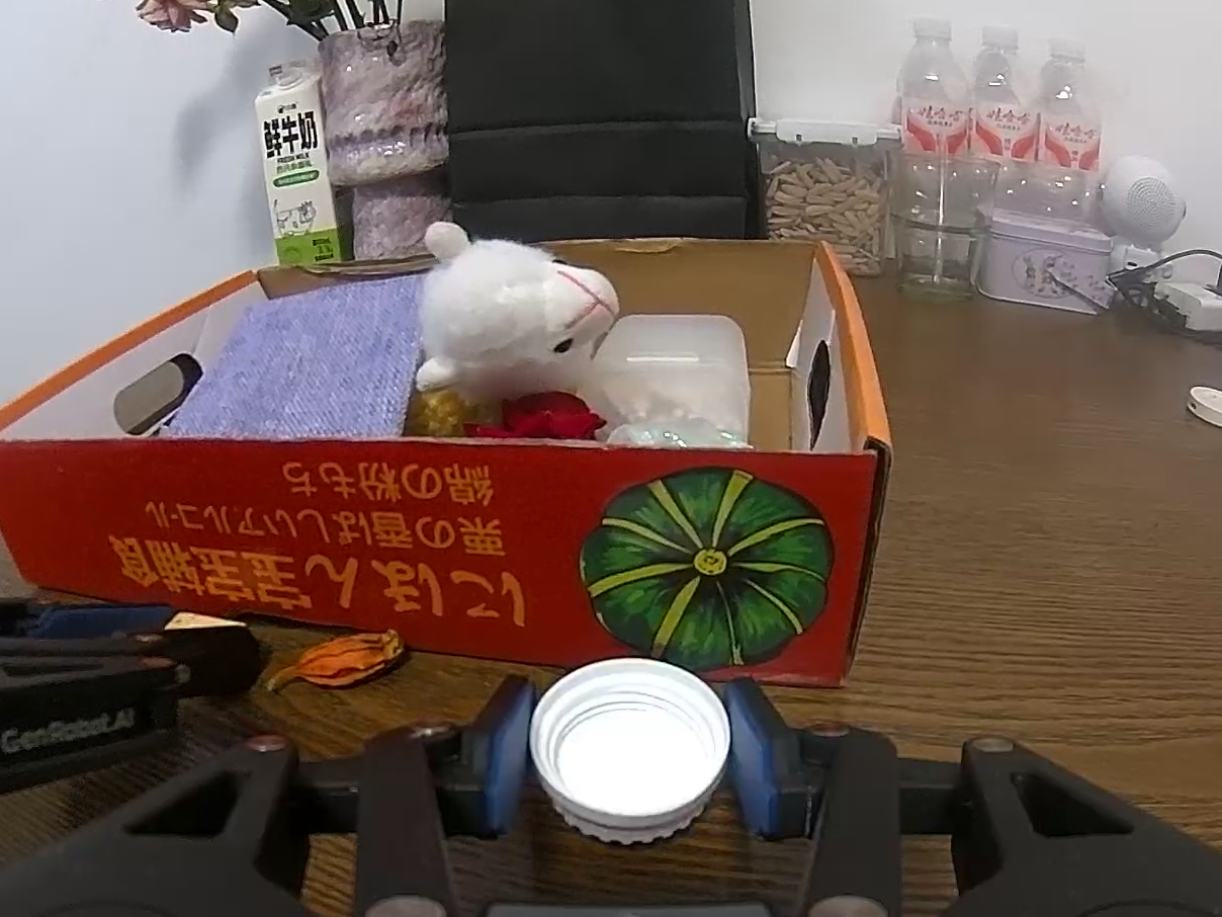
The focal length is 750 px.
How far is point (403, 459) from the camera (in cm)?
17.3
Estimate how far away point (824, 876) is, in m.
0.063
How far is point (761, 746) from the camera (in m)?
0.107
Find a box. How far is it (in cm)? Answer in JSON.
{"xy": [525, 552], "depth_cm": 18.3}
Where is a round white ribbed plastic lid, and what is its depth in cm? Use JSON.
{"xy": [626, 739], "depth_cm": 13.8}
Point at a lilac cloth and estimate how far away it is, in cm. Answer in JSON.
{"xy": [323, 364], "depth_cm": 27.6}
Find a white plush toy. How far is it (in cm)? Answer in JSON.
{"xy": [514, 323], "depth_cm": 22.0}
